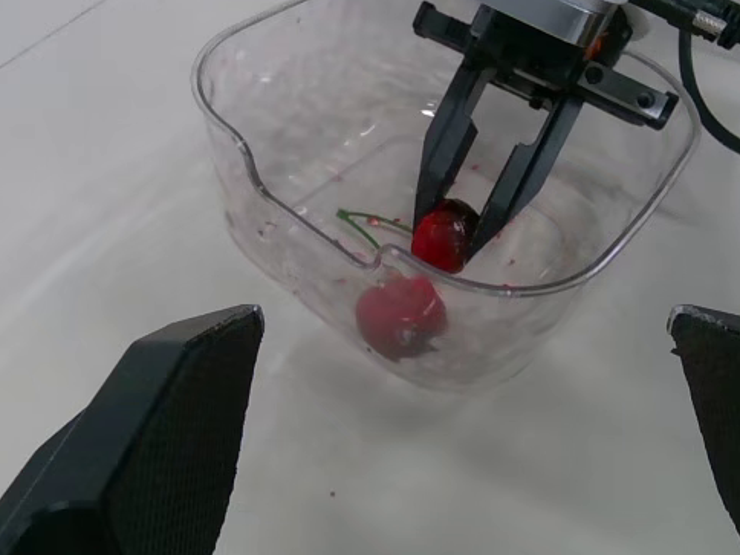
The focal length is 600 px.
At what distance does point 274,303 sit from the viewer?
0.777 feet

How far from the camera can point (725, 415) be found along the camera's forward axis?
0.082m

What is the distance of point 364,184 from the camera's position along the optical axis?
0.278 meters

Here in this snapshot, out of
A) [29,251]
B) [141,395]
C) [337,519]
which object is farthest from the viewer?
[29,251]

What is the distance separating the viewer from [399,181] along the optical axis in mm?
281

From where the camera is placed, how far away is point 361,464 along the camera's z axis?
7.94 inches

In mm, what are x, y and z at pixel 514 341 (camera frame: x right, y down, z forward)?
(55, 24, 225)

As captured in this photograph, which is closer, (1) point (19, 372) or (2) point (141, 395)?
(2) point (141, 395)

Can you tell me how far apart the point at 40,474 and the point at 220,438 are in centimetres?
2.6

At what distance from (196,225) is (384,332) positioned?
0.311 feet

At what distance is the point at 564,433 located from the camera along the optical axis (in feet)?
0.694

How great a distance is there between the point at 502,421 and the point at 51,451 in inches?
6.81

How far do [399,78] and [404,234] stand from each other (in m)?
0.109

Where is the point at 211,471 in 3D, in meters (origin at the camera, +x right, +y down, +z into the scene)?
(-0.020, 0.025, 0.079)

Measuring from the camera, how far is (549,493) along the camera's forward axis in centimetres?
19.8

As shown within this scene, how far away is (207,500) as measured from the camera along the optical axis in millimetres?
78

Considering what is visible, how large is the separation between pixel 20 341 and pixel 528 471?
187mm

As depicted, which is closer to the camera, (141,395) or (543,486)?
(141,395)

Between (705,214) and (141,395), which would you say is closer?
(141,395)

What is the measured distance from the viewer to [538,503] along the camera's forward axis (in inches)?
7.71

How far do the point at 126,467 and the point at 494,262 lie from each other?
20.8cm

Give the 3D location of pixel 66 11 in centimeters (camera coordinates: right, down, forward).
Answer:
(-17.1, -15.0, 35.0)

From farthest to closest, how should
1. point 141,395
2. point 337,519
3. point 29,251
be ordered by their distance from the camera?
point 29,251 > point 337,519 > point 141,395
